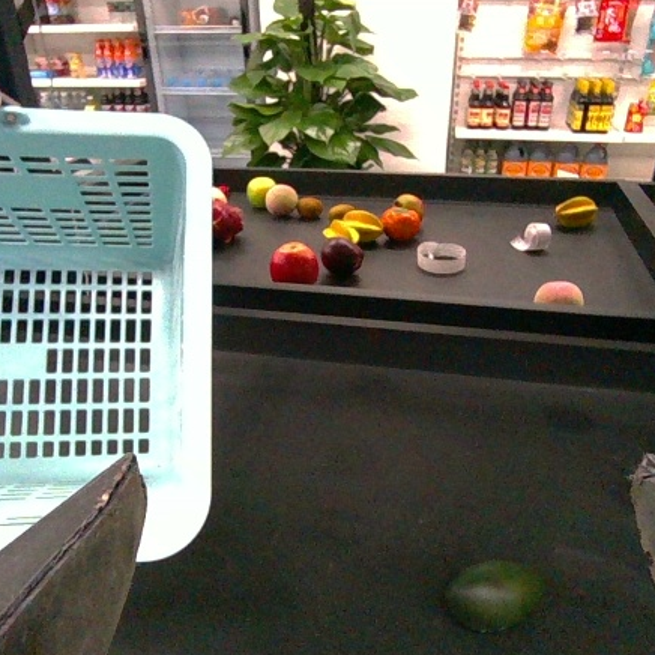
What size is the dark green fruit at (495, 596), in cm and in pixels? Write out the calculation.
Physical span ≈ 8.5 cm
Endpoints: (445, 596), (541, 596)
Span in pixels = 541 - 445 = 96 px
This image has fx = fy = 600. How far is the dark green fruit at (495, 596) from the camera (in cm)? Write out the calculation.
Depth = focal length × physical span / span in pixels = 600 × 8.5 / 96 = 53.1 cm
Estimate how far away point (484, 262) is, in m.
1.190
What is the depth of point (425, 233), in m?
1.326
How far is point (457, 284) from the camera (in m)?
1.112
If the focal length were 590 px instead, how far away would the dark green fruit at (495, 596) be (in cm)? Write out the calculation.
Depth = focal length × physical span / span in pixels = 590 × 8.5 / 96 = 52.2 cm
